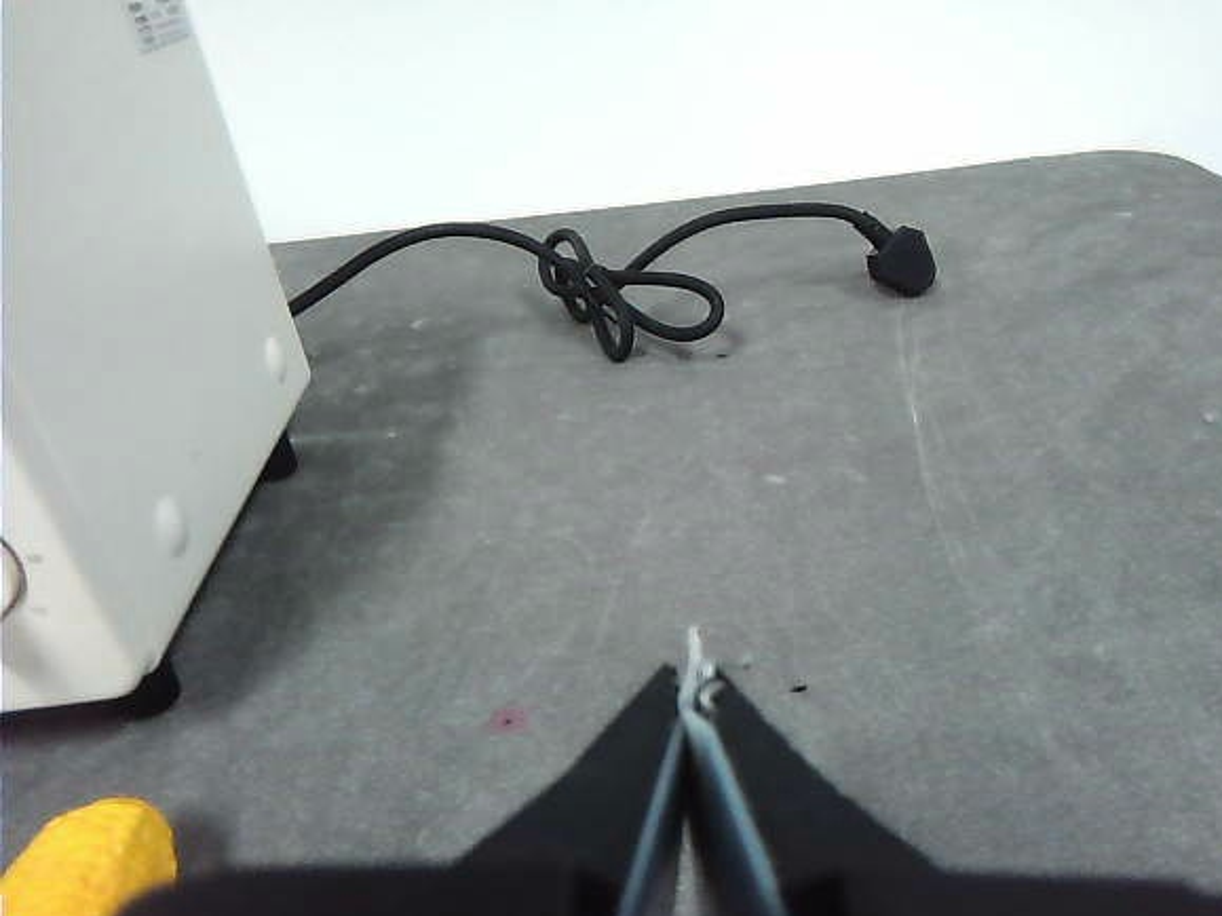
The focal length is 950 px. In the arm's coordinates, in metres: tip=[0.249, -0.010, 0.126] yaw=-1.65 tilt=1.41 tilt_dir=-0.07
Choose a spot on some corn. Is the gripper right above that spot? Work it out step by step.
Corn: at (77, 898)
Spot straight below the gripper: below the image
Offset right in the image ≈ -0.142 m
Offset up in the image ≈ 0.037 m
Image right, in the arm's axes = (cos(yaw), sin(yaw)) = (cos(-1.65), sin(-1.65)) = (-0.079, -0.997)
Image up, in the arm's axes = (-sin(yaw), cos(yaw)) = (0.997, -0.079)
Move = offset right * image right + offset up * image up = -0.142 * (-0.079, -0.997) + 0.037 * (0.997, -0.079) = (0.048, 0.139) m
Target = tip + move = (0.249, -0.010) + (0.048, 0.139) = (0.297, 0.129) m
Length of the move = sqrt(0.048^2 + 0.139^2) = 0.147 m
Lined up (within 0.02 m)? 0.147 >= 0.02, so no
